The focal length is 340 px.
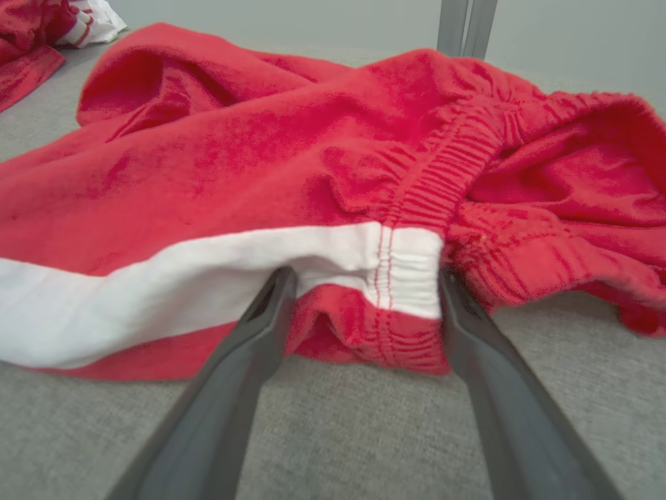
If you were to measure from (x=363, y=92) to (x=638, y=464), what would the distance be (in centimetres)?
14.6

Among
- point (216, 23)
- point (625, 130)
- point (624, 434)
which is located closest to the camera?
point (624, 434)

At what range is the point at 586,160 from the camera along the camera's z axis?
12.2 centimetres

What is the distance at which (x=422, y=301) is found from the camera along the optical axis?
9.0 centimetres

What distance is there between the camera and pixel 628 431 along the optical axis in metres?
0.095

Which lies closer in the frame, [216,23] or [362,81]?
[362,81]

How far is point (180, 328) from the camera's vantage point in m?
0.115

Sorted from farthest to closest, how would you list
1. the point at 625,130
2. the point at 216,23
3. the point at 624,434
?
1. the point at 216,23
2. the point at 625,130
3. the point at 624,434

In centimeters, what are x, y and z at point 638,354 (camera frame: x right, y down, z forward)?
(10.2, 3.5, 10.7)

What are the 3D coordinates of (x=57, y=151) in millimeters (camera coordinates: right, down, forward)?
(-120, -43, 152)

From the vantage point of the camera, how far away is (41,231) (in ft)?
0.433

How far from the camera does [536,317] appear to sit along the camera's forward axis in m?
0.118

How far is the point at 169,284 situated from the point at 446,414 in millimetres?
91

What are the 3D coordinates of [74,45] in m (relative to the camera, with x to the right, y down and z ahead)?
(-0.242, -0.192, 0.322)

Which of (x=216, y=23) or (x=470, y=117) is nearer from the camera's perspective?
(x=470, y=117)

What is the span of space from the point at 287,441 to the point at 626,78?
0.606 m

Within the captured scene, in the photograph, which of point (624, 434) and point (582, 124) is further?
point (582, 124)

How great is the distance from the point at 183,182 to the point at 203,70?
45 millimetres

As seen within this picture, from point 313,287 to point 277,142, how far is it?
59mm

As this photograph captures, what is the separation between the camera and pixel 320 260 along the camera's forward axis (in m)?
0.096

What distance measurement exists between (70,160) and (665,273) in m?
0.216

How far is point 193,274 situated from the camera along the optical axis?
97mm

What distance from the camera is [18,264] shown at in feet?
0.426
